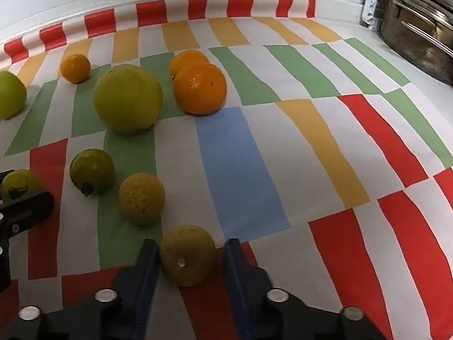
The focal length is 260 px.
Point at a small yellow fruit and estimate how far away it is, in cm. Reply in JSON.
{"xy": [189, 256], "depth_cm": 10.9}
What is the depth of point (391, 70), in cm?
23.3
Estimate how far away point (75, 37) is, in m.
0.32
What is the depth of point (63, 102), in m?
0.23
